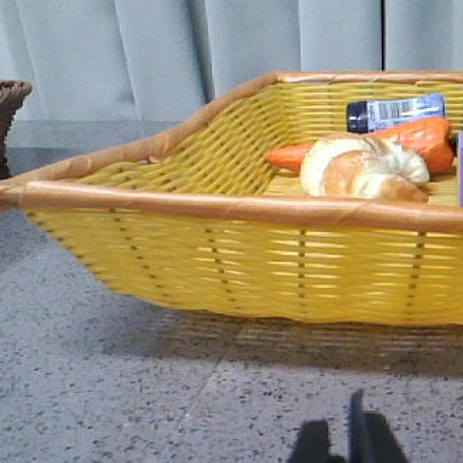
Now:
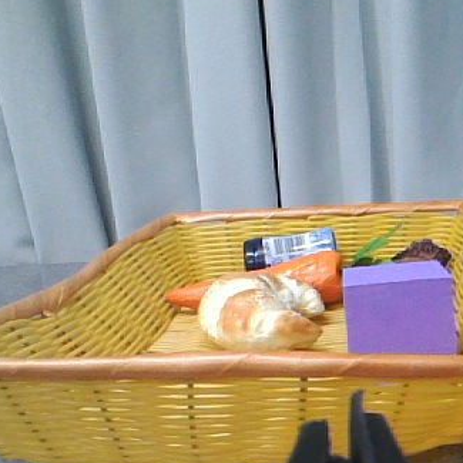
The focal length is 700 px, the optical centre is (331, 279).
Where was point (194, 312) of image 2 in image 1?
[294, 174]
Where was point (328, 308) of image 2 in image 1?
[433, 178]
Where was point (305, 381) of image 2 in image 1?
[423, 236]
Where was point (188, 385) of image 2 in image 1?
[301, 231]
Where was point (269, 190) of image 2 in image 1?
[374, 56]
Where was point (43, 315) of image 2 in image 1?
[149, 161]
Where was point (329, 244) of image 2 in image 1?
[438, 111]
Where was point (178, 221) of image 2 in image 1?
[280, 80]
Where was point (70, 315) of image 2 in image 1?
[174, 164]
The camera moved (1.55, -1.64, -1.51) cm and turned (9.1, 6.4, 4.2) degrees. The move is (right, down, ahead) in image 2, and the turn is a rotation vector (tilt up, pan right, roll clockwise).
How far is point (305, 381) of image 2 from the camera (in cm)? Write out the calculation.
Same point in image 1: (423, 236)
Lens distortion: small
With the camera's turn undone = (423, 236) rotated by (-9.1, -6.4, -4.2) degrees = (345, 344)
Parallax in x = 345 - 305 = 40 px
Pixels from centre = 345 - 331 = 14 px
Depth = (focal length * move right - pixels from centre * move ahead) / parallax = (700 * 1.55 - 14 * (-1.51)) / 40 = (1085 - (-21.14)) / 40 = 1106.14 / 40 = 27.7 cm
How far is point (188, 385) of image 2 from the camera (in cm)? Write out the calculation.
Same point in image 1: (301, 231)
Lens distortion: small
With the camera's turn undone = (301, 231) rotated by (-9.1, -6.4, -4.2) degrees = (222, 348)
Parallax in y = 348 - 385 = -37 px
Pixels from centre = 348 - 279 = 69 px
Depth = (focal length * move down - pixels from centre * move ahead) / parallax = (700 * (-1.64) - 69 * (-1.51)) / (-37) = (-1148 - (-104.19)) / (-37) = -1043.81 / (-37) = 28.2 cm
